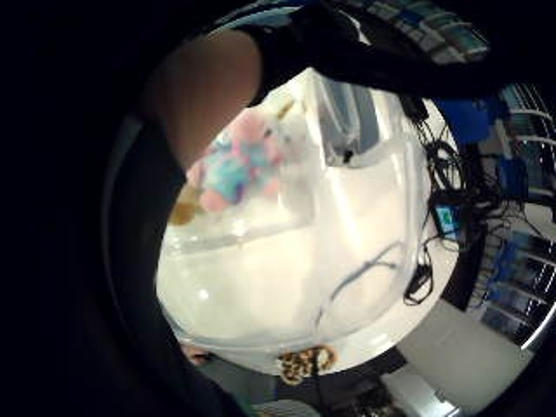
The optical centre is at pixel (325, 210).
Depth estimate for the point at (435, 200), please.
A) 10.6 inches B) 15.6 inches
A
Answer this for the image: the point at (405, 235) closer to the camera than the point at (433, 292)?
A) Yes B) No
A
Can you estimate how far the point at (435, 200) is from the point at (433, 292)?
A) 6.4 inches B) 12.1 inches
B
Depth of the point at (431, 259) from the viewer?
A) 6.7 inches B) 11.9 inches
B
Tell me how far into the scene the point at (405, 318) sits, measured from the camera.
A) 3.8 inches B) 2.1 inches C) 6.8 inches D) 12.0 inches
D
